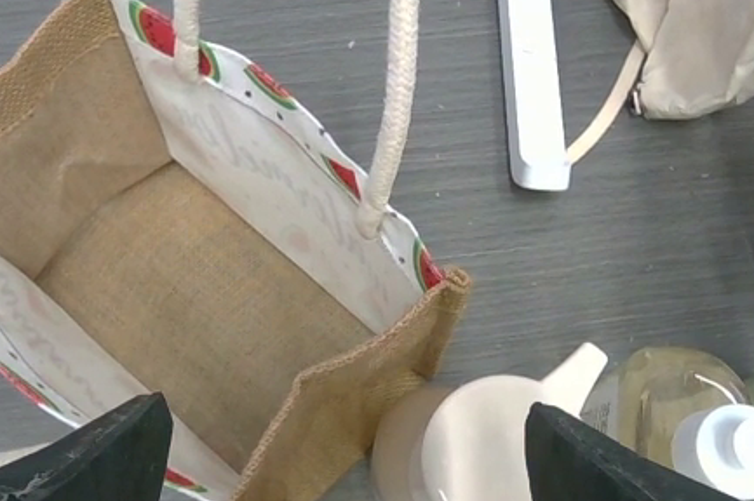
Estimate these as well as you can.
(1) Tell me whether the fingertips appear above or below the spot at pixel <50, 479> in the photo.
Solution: In the photo, the fingertips are above the spot at pixel <50, 479>.
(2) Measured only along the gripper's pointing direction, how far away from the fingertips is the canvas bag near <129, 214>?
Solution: That'd be 0.246 m.
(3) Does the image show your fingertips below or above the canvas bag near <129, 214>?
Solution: In the image, the fingertips are below the canvas bag near <129, 214>.
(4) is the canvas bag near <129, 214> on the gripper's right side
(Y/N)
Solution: N
